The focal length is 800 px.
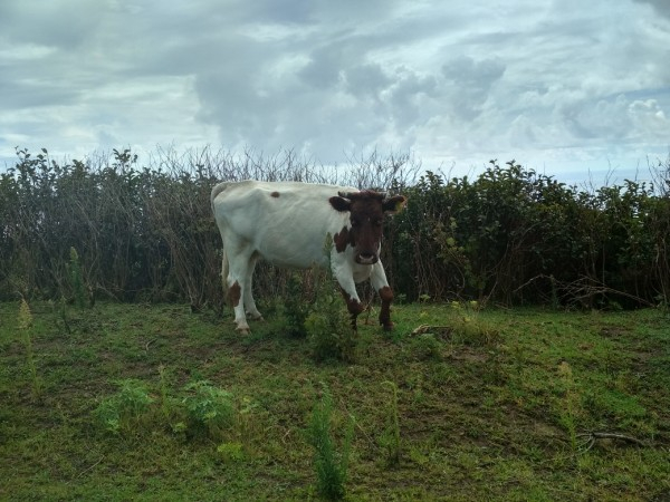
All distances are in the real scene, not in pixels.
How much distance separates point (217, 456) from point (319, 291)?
2402mm

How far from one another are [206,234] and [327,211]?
3594 mm

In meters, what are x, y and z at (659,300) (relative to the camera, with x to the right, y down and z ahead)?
(4.68, 0.72, 11.53)

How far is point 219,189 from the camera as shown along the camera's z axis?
35.1 feet

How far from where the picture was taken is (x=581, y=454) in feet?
21.2

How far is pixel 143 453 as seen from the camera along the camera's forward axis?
6578mm

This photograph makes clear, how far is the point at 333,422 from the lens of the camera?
6848mm

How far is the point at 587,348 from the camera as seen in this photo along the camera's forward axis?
29.2 feet

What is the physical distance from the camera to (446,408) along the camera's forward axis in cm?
723

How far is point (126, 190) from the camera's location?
574 inches

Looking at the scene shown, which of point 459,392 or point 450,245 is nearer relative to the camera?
point 459,392

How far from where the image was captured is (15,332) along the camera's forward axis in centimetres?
1038

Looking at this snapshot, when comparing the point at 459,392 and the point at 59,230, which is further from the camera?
the point at 59,230

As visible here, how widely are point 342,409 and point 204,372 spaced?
1.90 m

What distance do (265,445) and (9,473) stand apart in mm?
2041

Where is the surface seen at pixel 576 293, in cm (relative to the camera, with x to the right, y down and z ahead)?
(366, 65, 1211)

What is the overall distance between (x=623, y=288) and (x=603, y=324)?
6.85 feet

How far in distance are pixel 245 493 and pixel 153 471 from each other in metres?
0.91

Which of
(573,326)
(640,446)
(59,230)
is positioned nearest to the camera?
(640,446)

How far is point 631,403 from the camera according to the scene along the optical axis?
7.39m

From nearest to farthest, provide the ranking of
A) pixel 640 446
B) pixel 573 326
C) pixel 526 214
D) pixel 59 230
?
pixel 640 446, pixel 573 326, pixel 526 214, pixel 59 230

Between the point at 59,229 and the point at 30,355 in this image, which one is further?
the point at 59,229

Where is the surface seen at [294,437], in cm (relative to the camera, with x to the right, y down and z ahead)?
(-34, 158, 676)
